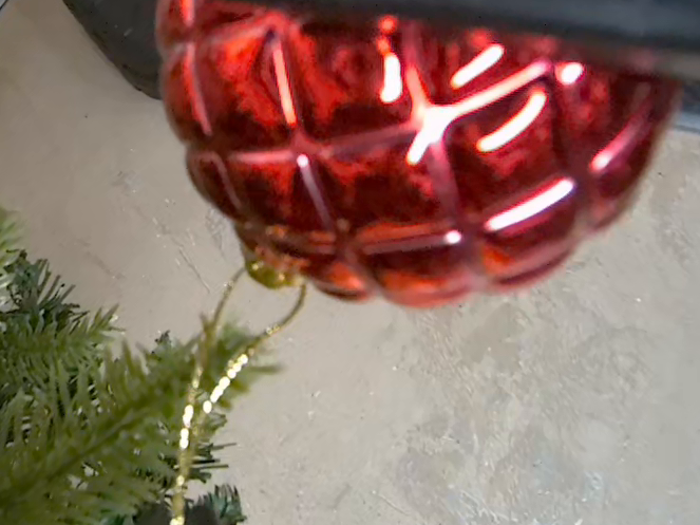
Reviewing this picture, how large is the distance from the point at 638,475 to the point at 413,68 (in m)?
0.390

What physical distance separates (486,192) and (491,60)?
0.011m

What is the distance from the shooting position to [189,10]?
68 mm

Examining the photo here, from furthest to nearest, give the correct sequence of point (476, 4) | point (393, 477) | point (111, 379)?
1. point (393, 477)
2. point (111, 379)
3. point (476, 4)

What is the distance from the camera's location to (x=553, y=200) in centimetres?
6.9

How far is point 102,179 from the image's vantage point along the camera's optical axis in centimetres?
45.9

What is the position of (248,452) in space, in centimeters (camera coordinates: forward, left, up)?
(41.4, 6.1, -9.7)

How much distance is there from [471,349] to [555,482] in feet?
0.228

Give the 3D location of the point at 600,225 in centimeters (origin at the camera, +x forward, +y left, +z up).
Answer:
(7.6, -2.3, 0.4)

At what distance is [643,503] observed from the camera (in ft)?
1.346

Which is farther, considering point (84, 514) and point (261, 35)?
point (84, 514)

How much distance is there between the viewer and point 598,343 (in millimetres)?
431

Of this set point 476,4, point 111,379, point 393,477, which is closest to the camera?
point 476,4

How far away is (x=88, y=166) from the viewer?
461 mm

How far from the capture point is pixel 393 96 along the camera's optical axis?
0.063m

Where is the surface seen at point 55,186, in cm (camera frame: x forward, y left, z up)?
(45.8, 20.3, 4.8)

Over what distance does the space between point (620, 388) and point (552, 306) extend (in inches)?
1.86

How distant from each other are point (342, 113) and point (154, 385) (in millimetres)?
60

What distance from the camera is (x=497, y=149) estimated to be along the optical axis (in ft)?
0.214

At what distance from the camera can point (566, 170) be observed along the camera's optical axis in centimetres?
6.8

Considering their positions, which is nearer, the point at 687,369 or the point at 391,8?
the point at 391,8

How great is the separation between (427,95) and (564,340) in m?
0.385
